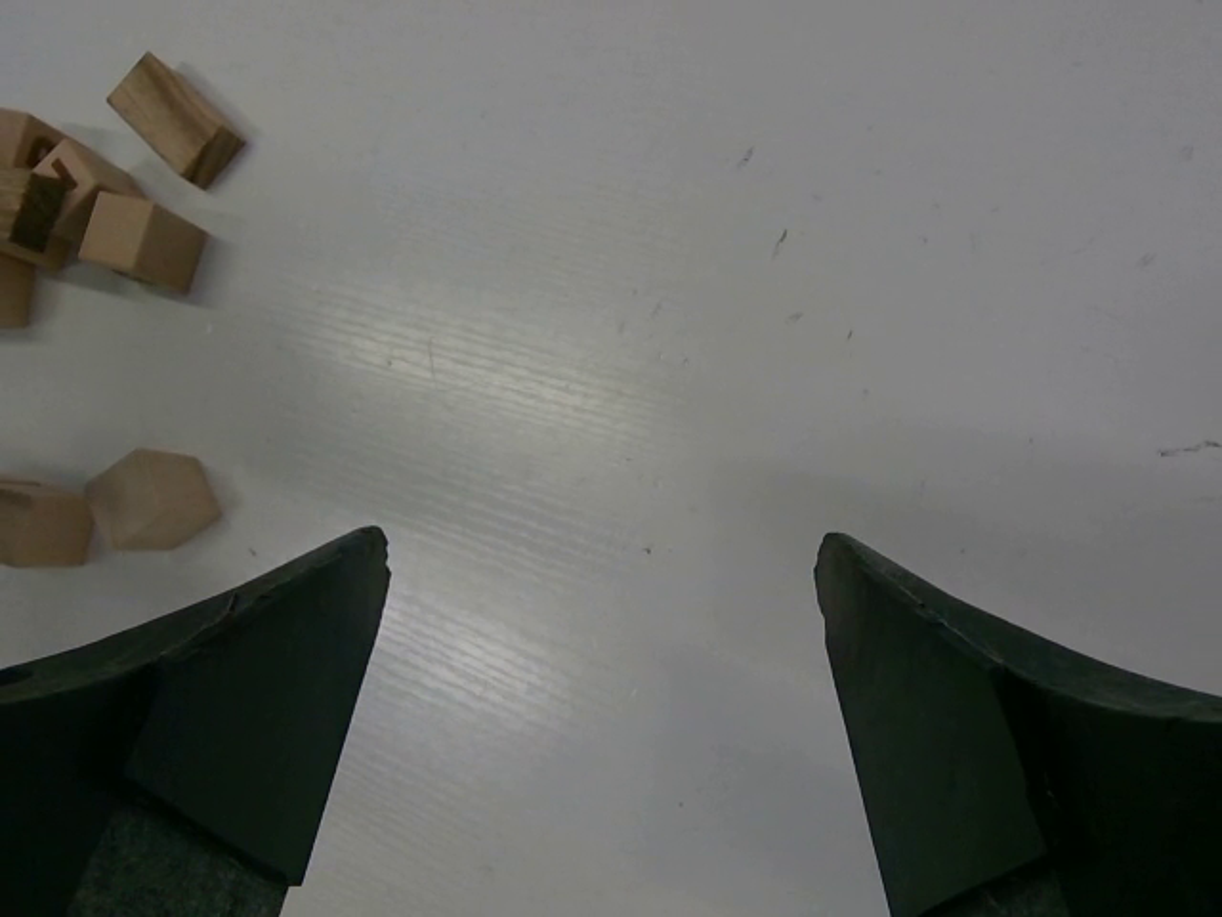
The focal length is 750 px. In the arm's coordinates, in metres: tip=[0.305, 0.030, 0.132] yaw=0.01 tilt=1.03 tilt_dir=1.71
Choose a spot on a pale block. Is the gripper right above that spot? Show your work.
Pale block: at (35, 524)
Where the gripper would land: (687, 555)
Error right in the picture ≈ -0.257 m
Error up in the picture ≈ 0.011 m
Picture right, in the arm's axes = (cos(yaw), sin(yaw)) = (cos(0.01), sin(0.01)) = (1.000, 0.010)
Picture up, in the arm's axes = (-sin(yaw), cos(yaw)) = (-0.010, 1.000)
Move = error right · picture right + error up · picture up = -0.257 · (1.000, 0.010) + 0.011 · (-0.010, 1.000) = (-0.257, 0.008) m
Target = tip + move = (0.305, 0.030) + (-0.257, 0.008) = (0.048, 0.038) m
Length of the move = √((-0.257)² + 0.008²) = 0.257 m
Lined up (within 0.02 m)? 0.257 ≥ 0.02, so no
